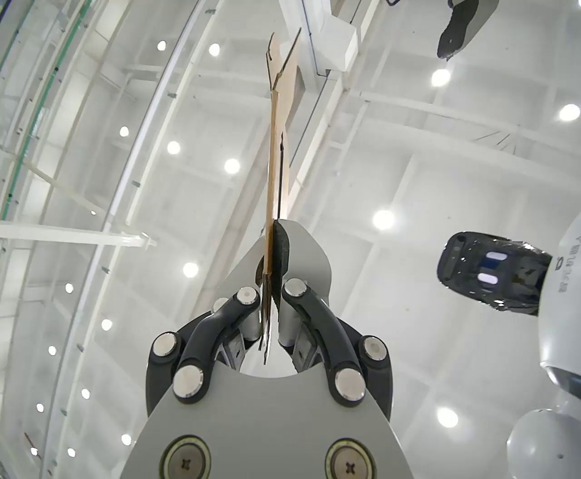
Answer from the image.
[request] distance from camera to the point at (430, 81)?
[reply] 279.2 centimetres
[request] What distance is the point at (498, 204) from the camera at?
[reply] 258.5 centimetres
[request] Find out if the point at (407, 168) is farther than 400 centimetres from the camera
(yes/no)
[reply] no
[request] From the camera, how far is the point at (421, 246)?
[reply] 306.4 centimetres
